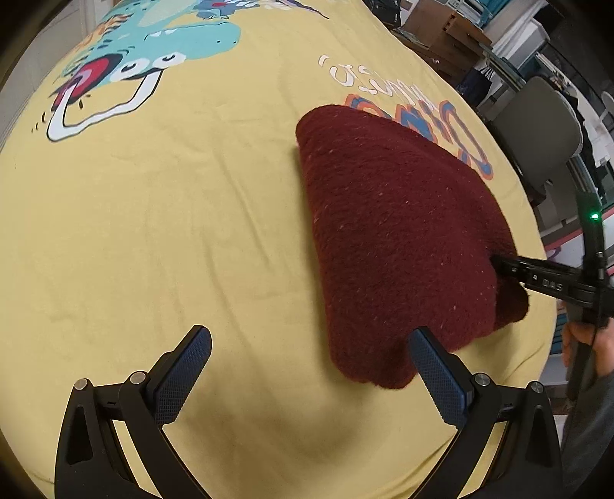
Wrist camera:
Q: What distance separates the yellow dinosaur-print sheet located at (x=172, y=214) from the camera? If it isn't there, say n/a.
A: Roughly 189 mm from the viewpoint.
Q: Could you estimate how far the dark red fleece garment located at (x=399, y=238) is from the camera? If it isn't there, say n/a.
A: It's 158 mm away.
Q: What distance separates the surface at (x=310, y=270) from the camera?
A: Close to 206 mm.
Q: How much greater is the camera distance to the surface at (x=171, y=94) than to the surface at (x=212, y=386)?
A: The surface at (x=171, y=94) is 67 mm farther back.
